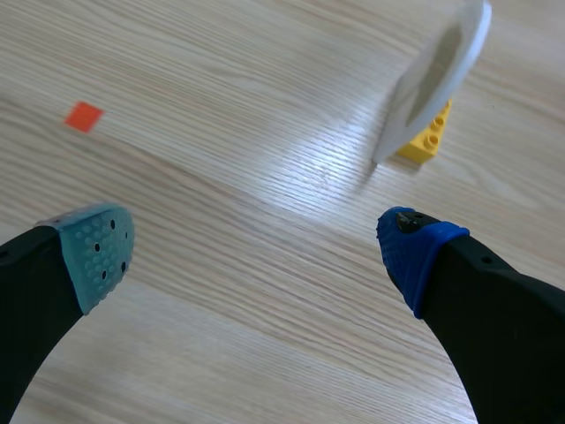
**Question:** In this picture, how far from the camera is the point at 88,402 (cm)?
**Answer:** It's roughly 20.5 centimeters from the lens.

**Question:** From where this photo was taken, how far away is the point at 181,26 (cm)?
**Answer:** About 27.3 centimeters.

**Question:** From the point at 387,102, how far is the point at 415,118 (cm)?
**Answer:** It's about 8.3 centimeters.

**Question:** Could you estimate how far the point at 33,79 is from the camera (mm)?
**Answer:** Approximately 247 millimeters.

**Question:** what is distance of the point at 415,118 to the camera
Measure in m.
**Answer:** It's about 0.208 meters away.

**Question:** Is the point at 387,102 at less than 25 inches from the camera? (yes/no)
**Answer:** Yes.

